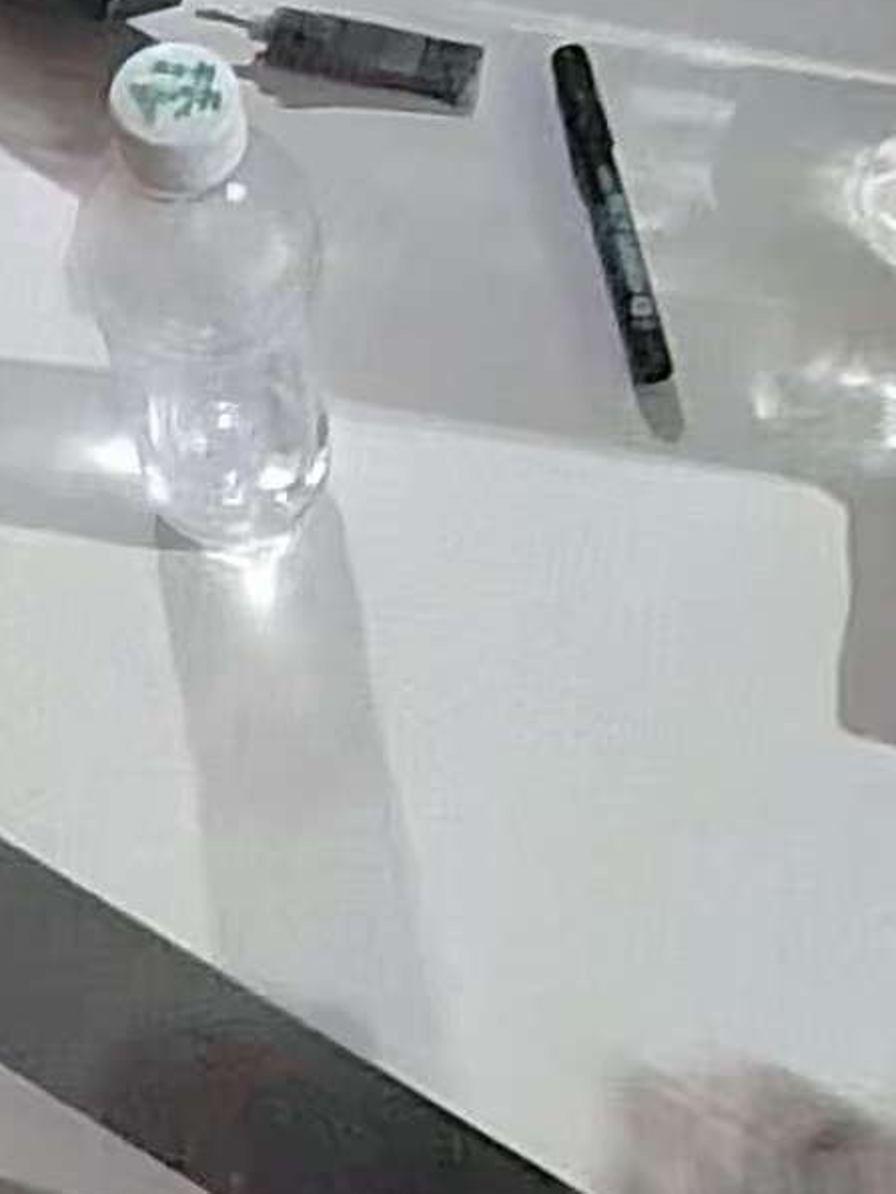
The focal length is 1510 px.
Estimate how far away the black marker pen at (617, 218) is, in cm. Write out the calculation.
Opposite edges: (562, 45), (671, 442)
Physical size across the view ≈ 15.3 cm
Size in pixels = √((671 − 562)² + (442 − 45)²) = 412 px
Distance from the camera = focal length × physical size / size in pixels = 1510 × 15.3 / 412 = 56.1 cm
